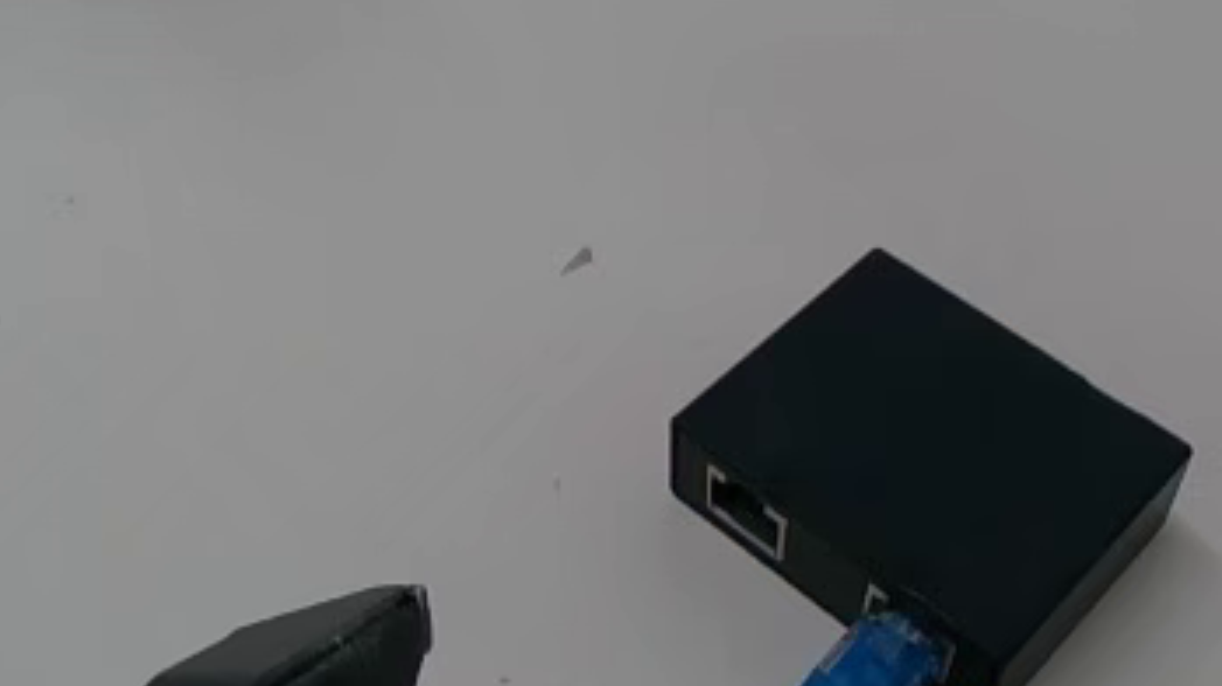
Query: Would the small black box go between two walls 3cm apart?
(A) Yes (B) No
Result: (B) No
Query: Give me the depth of the small black box.
(A) 135.4cm (B) 69.7cm (C) 35.9cm (D) 18.5cm
Result: (D) 18.5cm
